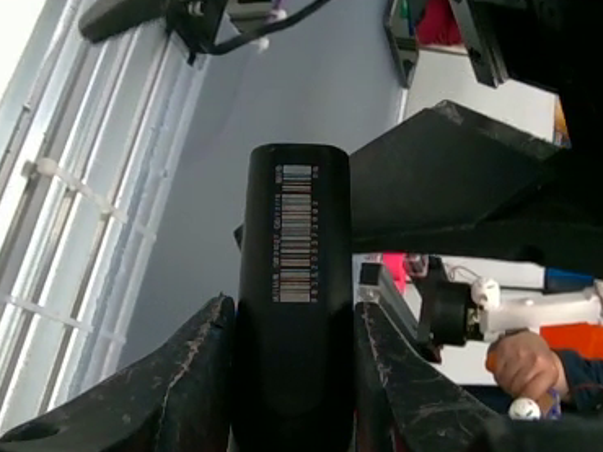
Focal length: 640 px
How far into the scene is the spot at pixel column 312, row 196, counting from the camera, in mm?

Approximately 150 millimeters.

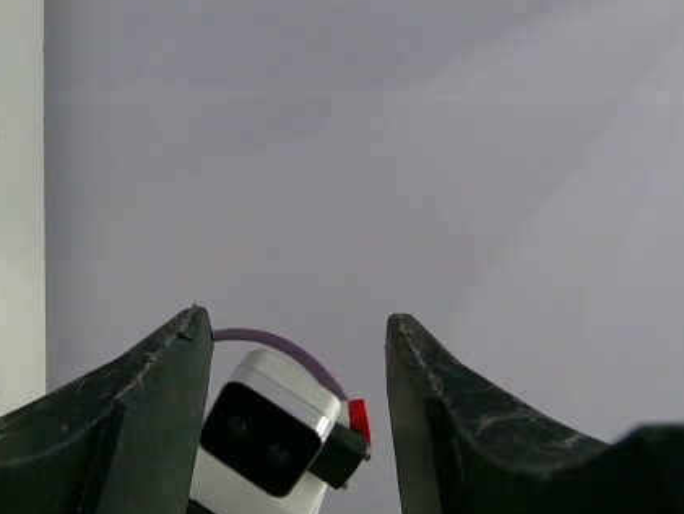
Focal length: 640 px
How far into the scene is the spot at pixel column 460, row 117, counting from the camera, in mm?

Approximately 817 millimeters.

